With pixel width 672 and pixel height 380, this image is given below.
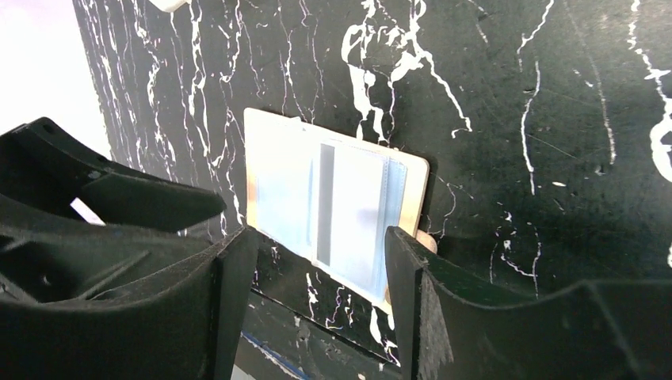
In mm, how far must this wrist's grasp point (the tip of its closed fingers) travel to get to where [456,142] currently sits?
80

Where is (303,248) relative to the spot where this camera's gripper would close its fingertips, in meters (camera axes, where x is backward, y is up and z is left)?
(-0.117, -0.025, 0.018)

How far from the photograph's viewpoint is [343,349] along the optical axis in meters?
0.271

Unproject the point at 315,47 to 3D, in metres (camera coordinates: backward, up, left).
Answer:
(-0.213, 0.091, 0.014)

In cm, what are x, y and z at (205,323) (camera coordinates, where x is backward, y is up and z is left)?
(-9.1, -3.5, 3.5)

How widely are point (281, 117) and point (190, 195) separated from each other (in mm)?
83

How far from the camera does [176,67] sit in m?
0.349

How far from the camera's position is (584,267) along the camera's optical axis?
0.141 metres

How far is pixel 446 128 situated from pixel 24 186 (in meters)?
0.228

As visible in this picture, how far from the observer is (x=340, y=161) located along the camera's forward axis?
0.217m

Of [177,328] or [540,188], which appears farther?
[540,188]

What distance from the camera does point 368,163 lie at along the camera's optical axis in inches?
7.96

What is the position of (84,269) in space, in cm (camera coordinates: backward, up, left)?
(-17.6, -3.9, 13.1)

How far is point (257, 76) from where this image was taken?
260 millimetres

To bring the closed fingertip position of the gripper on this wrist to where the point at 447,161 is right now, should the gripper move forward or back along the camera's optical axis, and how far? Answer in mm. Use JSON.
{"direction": "forward", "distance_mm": 22}

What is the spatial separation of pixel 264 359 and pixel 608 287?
0.390m

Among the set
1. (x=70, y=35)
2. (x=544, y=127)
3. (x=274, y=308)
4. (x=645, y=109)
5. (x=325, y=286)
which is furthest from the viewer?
(x=70, y=35)

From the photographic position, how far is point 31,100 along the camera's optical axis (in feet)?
1.753

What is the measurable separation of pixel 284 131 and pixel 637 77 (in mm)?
194

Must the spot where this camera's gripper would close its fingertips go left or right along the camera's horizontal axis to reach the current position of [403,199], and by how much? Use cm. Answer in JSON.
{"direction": "right", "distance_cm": 4.5}

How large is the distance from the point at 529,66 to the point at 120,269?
8.52 inches

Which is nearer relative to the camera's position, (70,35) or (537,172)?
(537,172)

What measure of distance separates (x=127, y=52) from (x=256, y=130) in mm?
282

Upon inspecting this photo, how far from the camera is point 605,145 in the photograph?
0.127 meters

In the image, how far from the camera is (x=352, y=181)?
21.4 centimetres

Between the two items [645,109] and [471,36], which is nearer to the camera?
[645,109]

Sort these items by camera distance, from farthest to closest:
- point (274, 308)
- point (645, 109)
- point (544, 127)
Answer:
point (274, 308) → point (544, 127) → point (645, 109)
